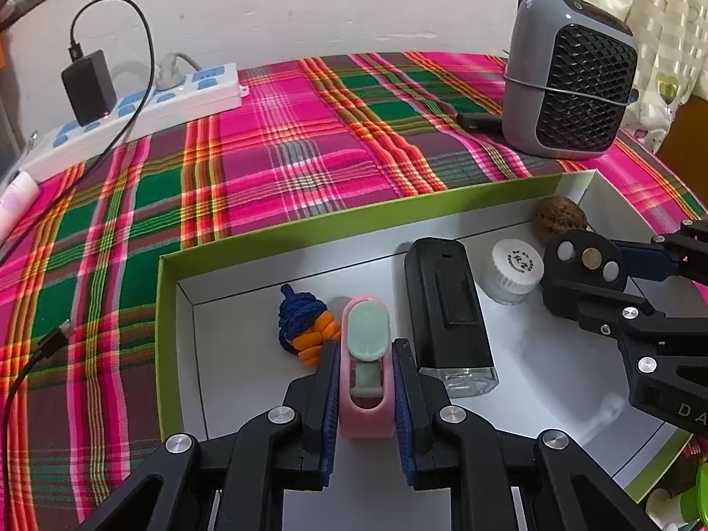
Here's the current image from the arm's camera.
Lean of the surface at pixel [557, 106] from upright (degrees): 7
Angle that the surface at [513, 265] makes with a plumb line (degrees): 86
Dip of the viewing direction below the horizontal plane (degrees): 52
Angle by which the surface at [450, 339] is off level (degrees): 2
